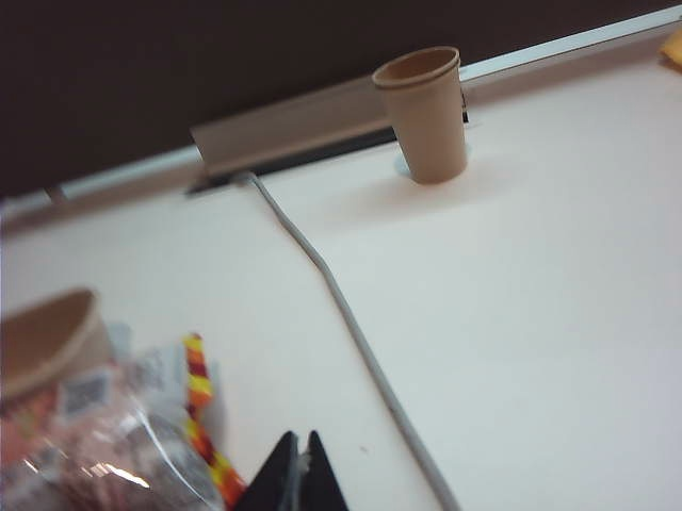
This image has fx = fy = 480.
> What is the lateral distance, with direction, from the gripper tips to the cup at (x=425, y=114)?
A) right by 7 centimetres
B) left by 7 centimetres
A
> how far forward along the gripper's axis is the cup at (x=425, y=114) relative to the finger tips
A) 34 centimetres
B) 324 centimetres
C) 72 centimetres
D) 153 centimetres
A
